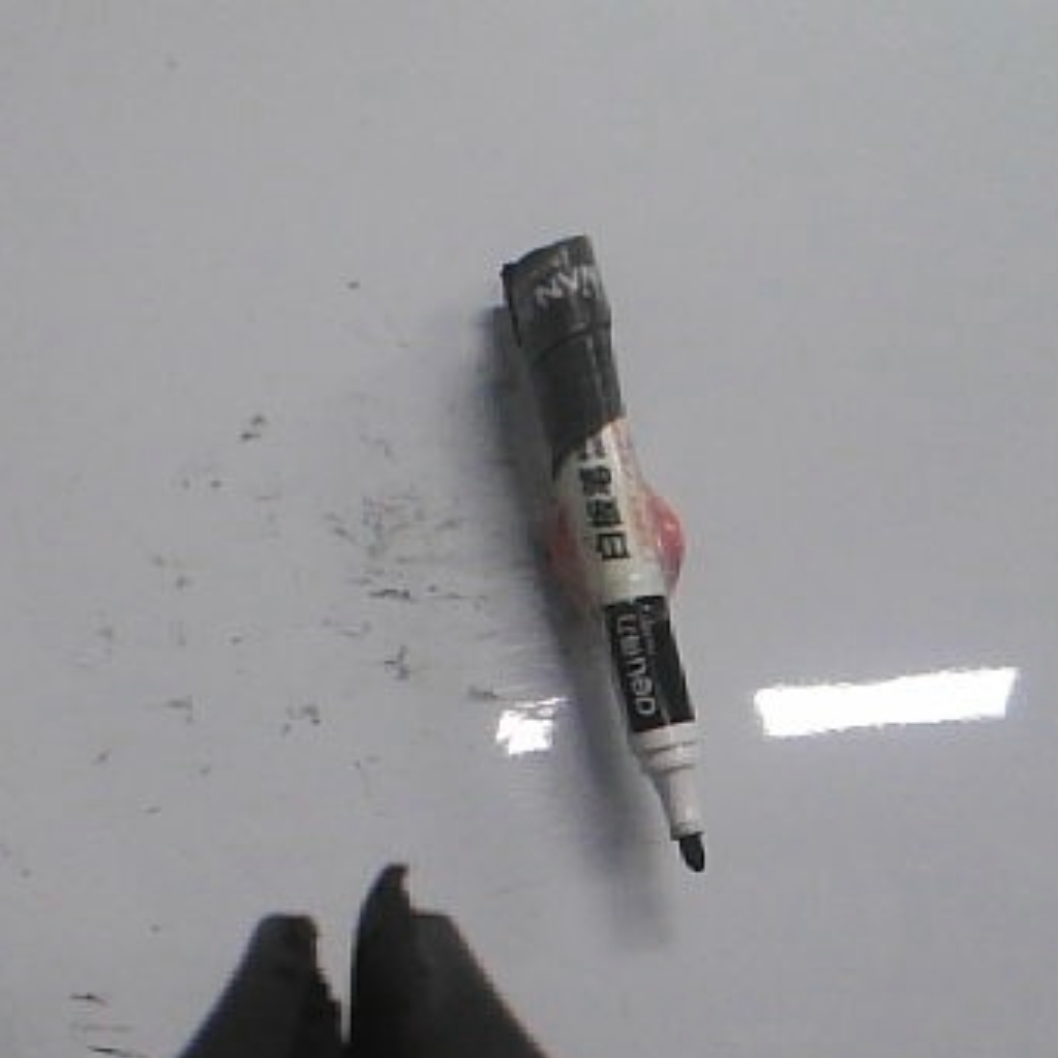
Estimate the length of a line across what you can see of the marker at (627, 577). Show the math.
Physical span ≈ 12.5 cm
Edge pixels: (527, 254), (700, 811)
Span in pixels = √((700 − 527)² + (811 − 254)²) = 583 px
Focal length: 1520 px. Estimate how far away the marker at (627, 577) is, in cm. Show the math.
Distance from the camera = focal length × physical span ÷ span in pixels = 1520 × 12.5 ÷ 583 = 32.6 cm
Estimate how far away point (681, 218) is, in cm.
35.9
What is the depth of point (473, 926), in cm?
34.0
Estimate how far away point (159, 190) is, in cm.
35.9
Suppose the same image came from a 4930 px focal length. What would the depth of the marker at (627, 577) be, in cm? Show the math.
Distance from the camera = focal length × physical span ÷ span in pixels = 4930 × 12.5 ÷ 583 = 105.7 cm
